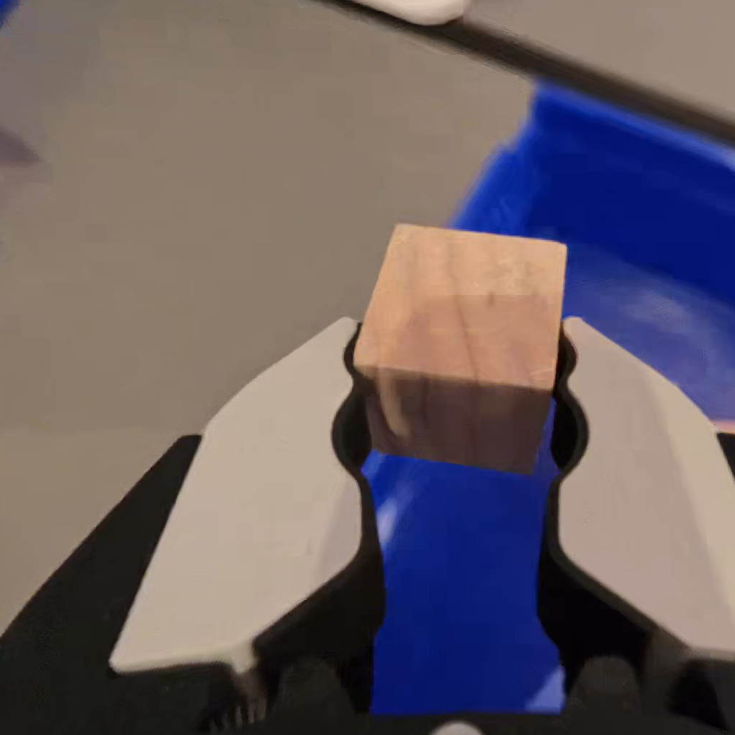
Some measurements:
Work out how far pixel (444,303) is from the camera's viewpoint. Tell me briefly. Depth: 11.5 cm.
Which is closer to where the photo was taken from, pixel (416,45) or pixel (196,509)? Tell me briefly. Pretty sure it's pixel (196,509).
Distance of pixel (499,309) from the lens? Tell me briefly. Pixel (499,309) sits about 11.2 cm away.
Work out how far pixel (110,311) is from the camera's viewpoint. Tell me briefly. Around 38.6 cm.
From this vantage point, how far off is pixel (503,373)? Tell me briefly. 10.4 cm or so.
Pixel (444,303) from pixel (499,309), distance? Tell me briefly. Close to 1.1 cm.
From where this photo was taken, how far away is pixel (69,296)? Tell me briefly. It's 39.6 cm away.
